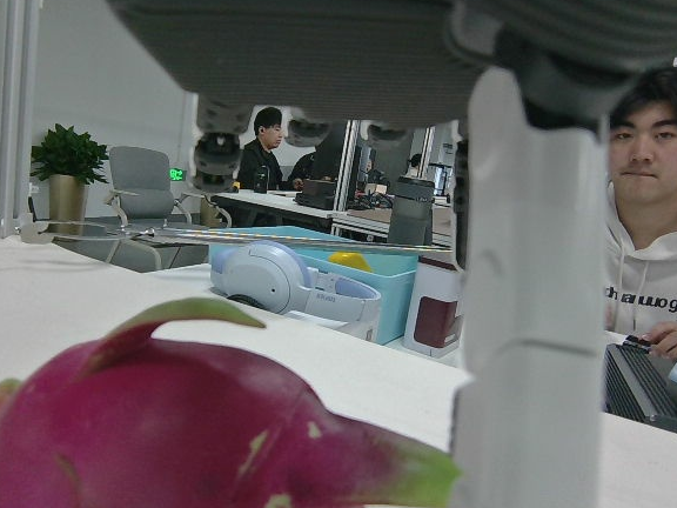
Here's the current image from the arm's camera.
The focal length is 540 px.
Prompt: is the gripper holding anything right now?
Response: nothing that i can see

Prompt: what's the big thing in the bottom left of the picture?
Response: it's a pinkish-red dragon fruit with green tips.

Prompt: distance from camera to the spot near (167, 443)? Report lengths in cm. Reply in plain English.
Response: Roughly 12.4 cm from the viewpoint.

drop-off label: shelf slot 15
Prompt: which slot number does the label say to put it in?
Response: the label says slot 15.

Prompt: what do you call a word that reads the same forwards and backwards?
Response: a palindrome

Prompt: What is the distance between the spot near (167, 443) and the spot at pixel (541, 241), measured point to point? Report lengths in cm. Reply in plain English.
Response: Somewhere around 9.7 cm.

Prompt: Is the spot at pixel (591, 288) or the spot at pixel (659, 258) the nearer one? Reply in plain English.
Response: Closer: the spot at pixel (591, 288)

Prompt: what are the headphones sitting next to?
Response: they're next to a light blue bin on the white table.

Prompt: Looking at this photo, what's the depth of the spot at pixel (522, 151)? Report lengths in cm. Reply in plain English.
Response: Maybe 6.7 cm.

